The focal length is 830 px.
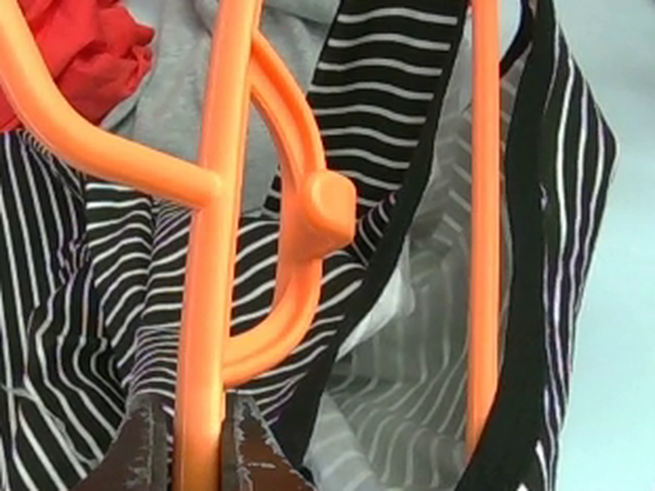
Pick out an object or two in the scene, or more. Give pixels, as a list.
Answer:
- orange hanger (234,123)

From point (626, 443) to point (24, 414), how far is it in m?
0.281

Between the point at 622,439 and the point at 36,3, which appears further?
the point at 36,3

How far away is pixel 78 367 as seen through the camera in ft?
1.246

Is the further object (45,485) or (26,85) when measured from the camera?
(45,485)

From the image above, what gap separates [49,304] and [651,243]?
31.2 cm

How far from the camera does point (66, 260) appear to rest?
40.8cm

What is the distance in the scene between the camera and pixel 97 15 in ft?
1.584

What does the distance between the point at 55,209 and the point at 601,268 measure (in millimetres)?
284

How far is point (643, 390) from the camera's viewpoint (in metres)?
0.410

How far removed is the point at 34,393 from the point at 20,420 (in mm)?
15

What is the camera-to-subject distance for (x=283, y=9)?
49.4 centimetres

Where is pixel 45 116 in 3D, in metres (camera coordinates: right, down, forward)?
(-0.039, -0.018, 0.112)

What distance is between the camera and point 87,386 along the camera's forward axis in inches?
14.74

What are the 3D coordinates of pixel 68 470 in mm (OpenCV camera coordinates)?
(-115, 100, 349)

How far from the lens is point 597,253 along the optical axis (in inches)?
17.76

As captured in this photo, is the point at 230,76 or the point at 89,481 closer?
the point at 89,481

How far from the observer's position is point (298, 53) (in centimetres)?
50.1
